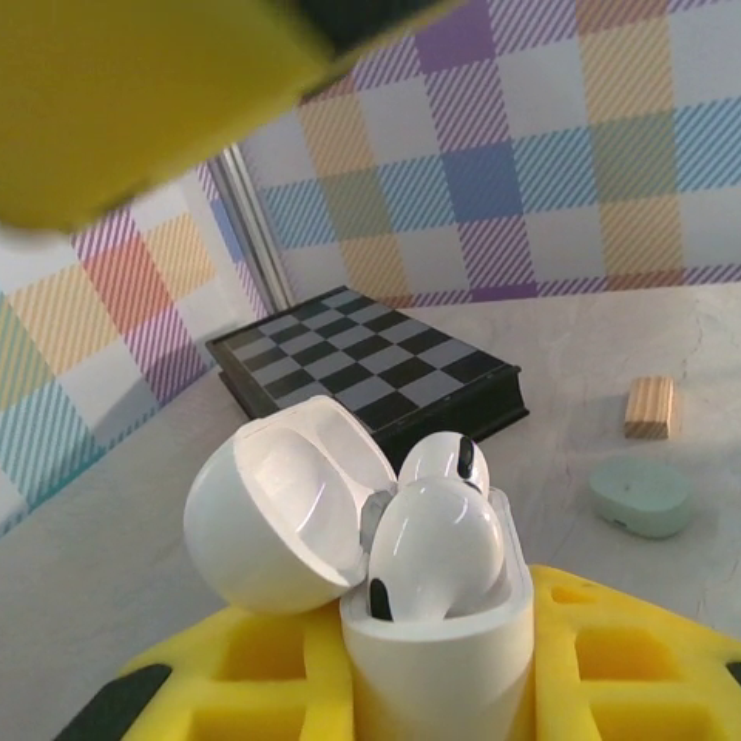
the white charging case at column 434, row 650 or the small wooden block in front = white charging case
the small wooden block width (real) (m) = 0.04
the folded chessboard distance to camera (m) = 0.51
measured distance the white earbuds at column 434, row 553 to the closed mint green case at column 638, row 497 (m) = 0.30
